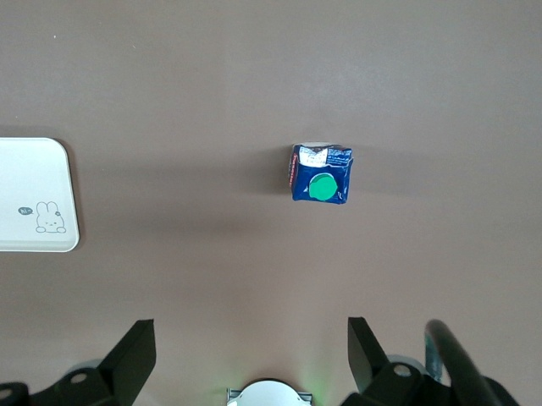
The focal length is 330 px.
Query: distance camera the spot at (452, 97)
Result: Around 0.546 m.
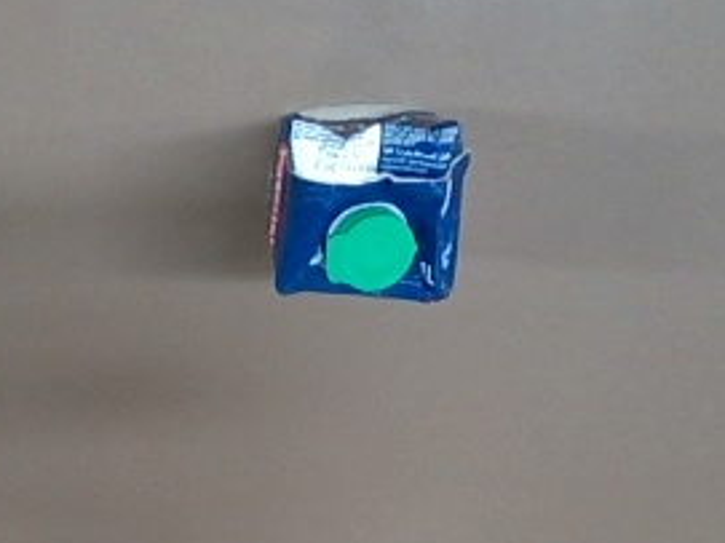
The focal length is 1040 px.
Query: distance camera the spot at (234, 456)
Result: Around 0.613 m.
